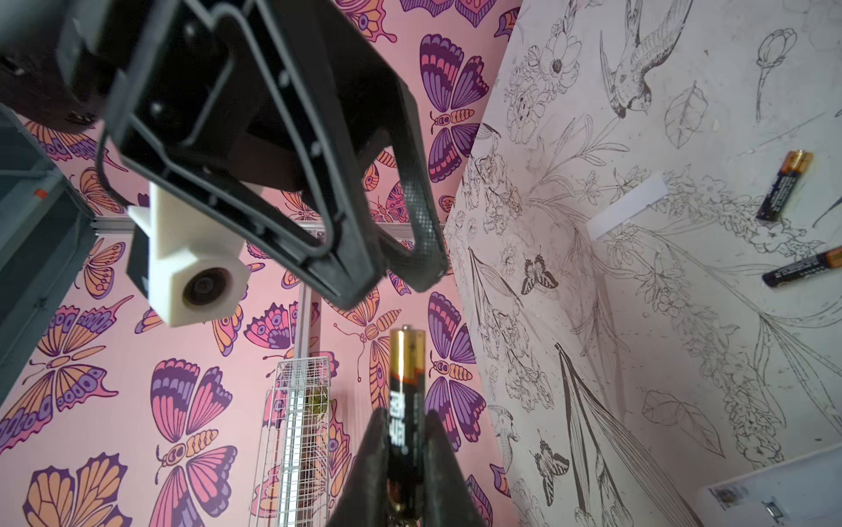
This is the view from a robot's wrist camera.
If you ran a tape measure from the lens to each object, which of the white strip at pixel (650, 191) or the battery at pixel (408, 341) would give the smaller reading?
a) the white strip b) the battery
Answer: b
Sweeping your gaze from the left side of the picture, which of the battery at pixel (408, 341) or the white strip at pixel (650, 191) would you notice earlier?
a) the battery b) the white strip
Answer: a
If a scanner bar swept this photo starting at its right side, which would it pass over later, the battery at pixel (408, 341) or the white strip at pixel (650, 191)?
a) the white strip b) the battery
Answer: b
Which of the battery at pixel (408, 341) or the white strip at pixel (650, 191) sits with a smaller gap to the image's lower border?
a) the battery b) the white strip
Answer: a
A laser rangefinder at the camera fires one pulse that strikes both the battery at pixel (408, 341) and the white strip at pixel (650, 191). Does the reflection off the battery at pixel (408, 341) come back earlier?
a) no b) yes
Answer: b
